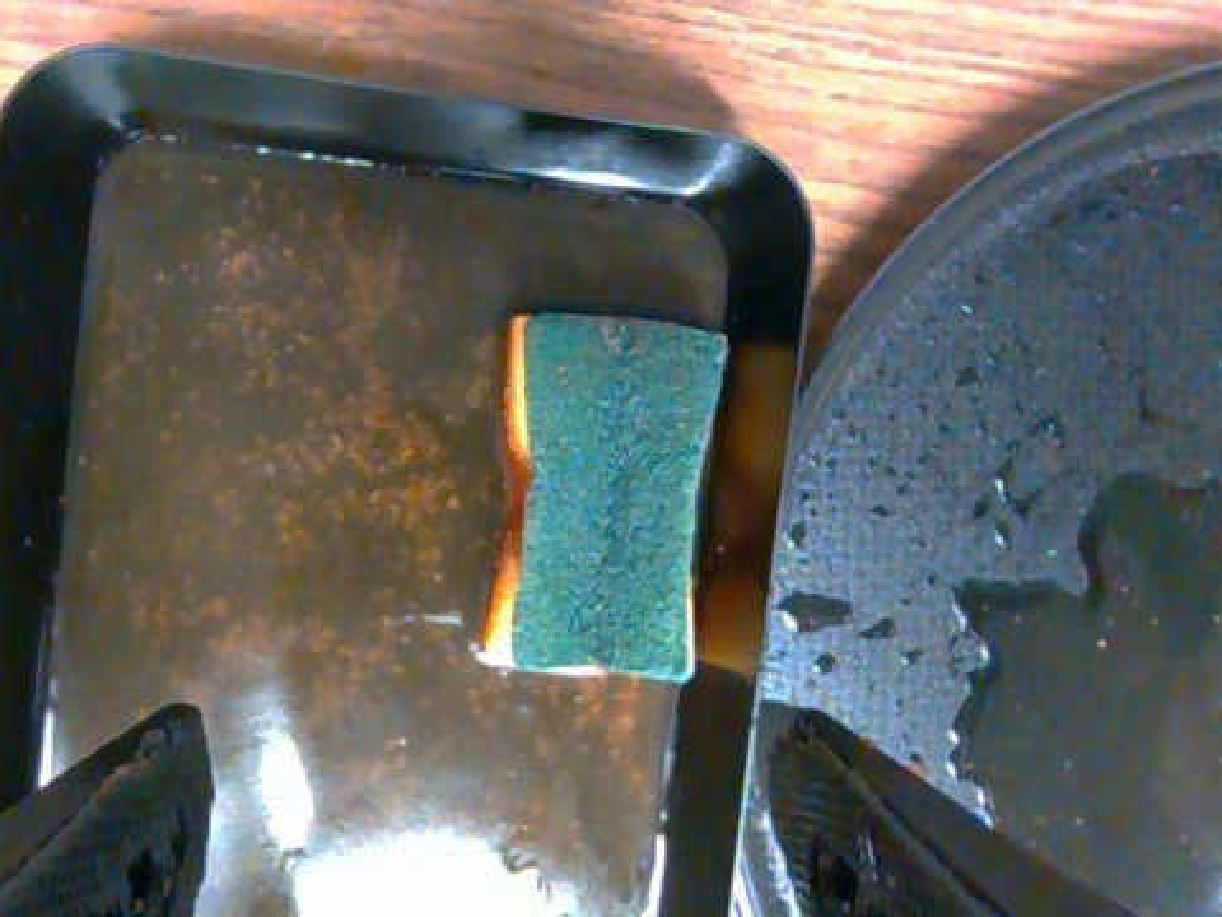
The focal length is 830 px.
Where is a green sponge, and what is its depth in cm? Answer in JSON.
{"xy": [612, 492], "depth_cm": 20.3}
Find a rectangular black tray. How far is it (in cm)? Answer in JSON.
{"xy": [16, 459], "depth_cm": 19.5}
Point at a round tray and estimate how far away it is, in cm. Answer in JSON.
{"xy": [1098, 510], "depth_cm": 24.4}
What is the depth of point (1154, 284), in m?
0.242
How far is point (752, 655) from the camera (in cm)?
20.2
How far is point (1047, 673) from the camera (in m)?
0.245
